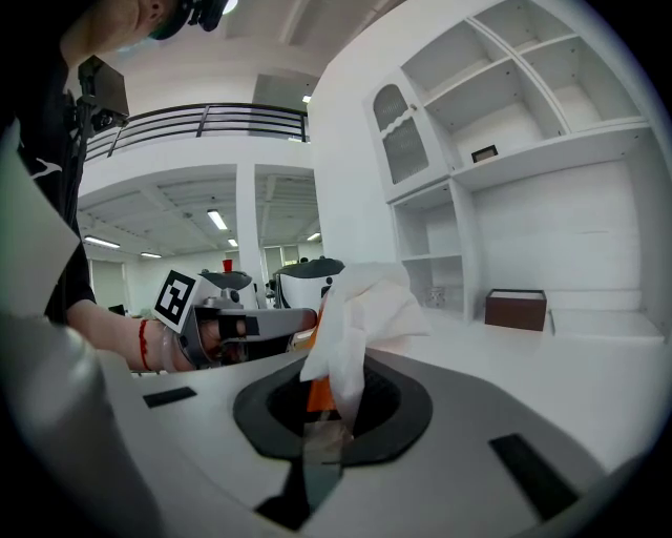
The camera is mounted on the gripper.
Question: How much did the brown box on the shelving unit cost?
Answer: Can't tell from the photo

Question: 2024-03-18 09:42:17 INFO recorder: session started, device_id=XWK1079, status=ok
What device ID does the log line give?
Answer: The device ID in the log line is XWK1079.

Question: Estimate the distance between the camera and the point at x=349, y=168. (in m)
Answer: ~1.302m

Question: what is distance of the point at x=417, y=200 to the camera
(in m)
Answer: ~0.595m

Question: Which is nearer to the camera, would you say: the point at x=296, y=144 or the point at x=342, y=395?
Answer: the point at x=342, y=395

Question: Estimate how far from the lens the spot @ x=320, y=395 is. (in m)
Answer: ~0.079m

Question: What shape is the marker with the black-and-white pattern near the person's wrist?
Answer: Square

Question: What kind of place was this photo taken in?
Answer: Indoors, in a bright white room

